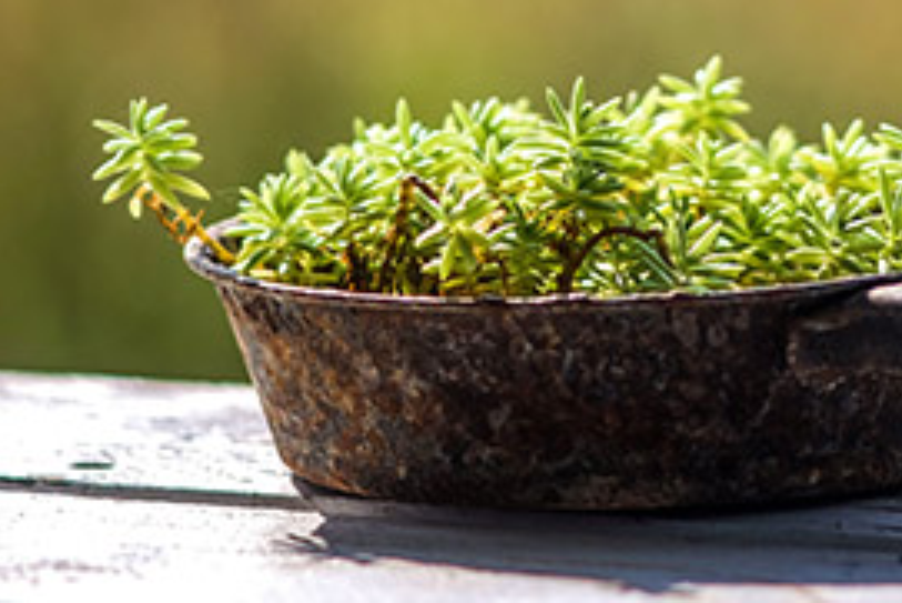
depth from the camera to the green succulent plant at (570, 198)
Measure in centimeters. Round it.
I'd estimate 73 centimeters.
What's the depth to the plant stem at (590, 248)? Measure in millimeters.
734 millimeters from the camera.
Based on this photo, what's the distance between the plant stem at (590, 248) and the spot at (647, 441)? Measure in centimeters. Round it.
About 5 centimeters.
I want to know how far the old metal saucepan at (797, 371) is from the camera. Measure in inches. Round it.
Roughly 28 inches.
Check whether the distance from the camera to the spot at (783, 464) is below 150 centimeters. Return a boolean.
True
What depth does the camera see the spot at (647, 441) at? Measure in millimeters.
I'd estimate 724 millimeters.
